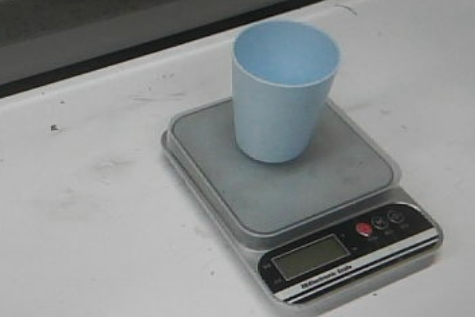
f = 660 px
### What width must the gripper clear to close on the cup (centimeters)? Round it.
approximately 7 cm

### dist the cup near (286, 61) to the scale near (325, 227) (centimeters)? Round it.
approximately 13 cm

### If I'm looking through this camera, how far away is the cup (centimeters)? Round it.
approximately 49 cm

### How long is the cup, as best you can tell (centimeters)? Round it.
approximately 10 cm

